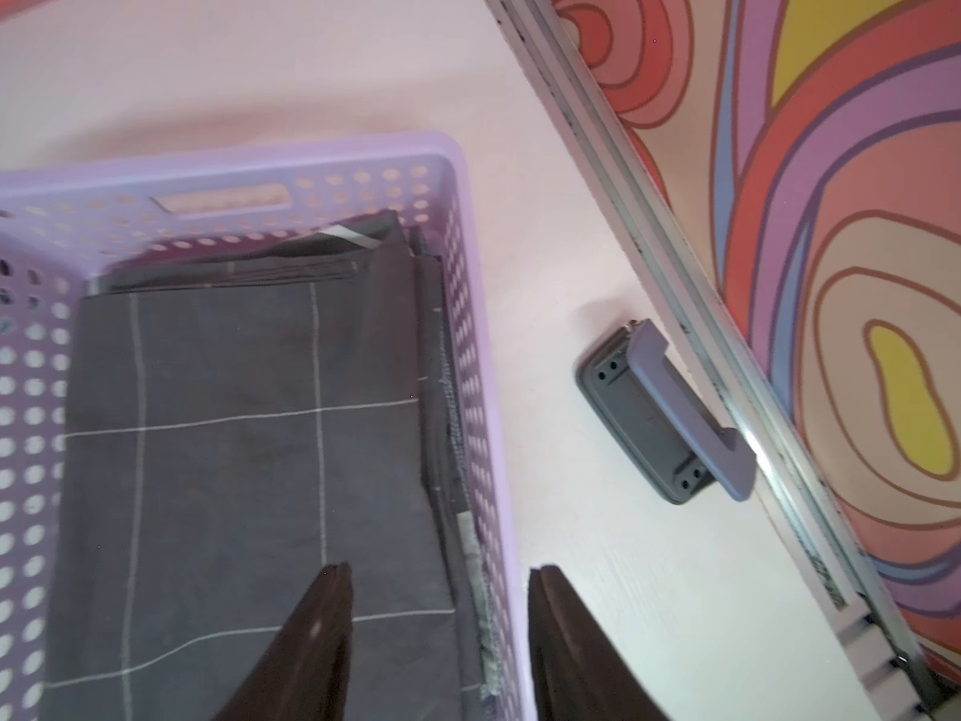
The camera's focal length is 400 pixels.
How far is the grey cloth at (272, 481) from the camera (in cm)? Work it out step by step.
Actual size ≈ 19.2 cm
Edge pixels: (63, 483), (421, 480)
Apparent size = √((421 − 63)² + (483 − 480)²) = 358 px
Depth = focal length × actual size / apparent size = 400 × 19.2 / 358 = 21.5 cm
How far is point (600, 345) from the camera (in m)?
0.275
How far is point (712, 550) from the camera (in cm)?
26.5
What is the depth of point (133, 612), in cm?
21.1
